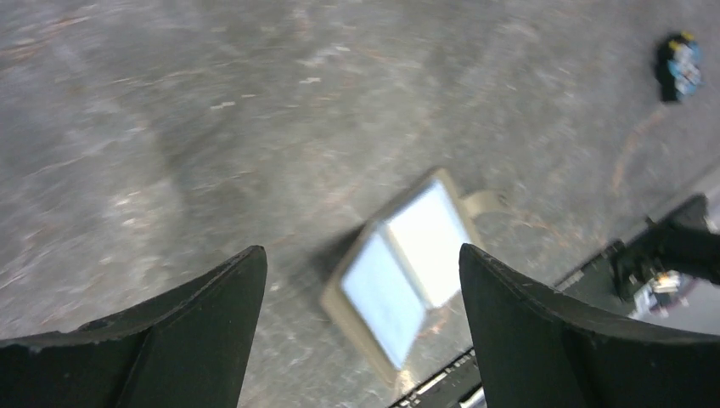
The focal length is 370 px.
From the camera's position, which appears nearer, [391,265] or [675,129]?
[391,265]

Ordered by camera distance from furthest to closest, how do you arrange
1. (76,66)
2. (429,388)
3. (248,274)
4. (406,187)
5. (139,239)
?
(429,388) → (406,187) → (139,239) → (76,66) → (248,274)

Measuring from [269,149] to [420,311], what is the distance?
18.3 centimetres

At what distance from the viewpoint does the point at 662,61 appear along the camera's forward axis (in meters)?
0.414

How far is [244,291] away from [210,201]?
14.0 centimetres

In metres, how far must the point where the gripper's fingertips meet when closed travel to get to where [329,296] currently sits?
0.105

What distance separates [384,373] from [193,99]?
0.765ft

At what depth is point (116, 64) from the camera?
20.7 cm

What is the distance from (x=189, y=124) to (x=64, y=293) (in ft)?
0.407

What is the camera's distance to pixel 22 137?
19.6 cm

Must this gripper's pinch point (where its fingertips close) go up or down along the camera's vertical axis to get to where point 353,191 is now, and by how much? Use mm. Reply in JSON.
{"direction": "up", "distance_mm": 29}

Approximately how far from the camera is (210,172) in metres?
0.238

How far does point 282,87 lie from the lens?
24.9 cm

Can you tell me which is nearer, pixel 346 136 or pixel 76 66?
pixel 76 66

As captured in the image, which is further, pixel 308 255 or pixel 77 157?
pixel 308 255

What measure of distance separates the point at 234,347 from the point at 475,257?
0.272 ft

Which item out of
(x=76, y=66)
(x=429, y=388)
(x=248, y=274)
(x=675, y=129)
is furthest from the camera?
(x=675, y=129)

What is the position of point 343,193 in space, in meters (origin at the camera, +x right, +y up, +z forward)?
(-0.017, 0.009, 0.281)

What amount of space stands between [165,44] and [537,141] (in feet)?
1.059

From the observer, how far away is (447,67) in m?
0.302

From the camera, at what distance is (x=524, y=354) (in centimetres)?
8.7

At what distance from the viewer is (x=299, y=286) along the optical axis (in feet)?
0.912

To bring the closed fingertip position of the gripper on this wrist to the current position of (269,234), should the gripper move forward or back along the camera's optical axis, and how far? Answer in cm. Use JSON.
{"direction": "forward", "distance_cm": 11.2}

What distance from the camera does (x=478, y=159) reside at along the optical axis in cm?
33.2

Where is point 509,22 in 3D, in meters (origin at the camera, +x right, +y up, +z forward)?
(0.127, 0.161, 0.321)

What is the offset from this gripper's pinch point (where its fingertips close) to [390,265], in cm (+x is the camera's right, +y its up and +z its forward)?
(2.1, -2.9, 13.8)

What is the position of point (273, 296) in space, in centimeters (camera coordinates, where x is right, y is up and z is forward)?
(-6.8, -6.7, 27.1)
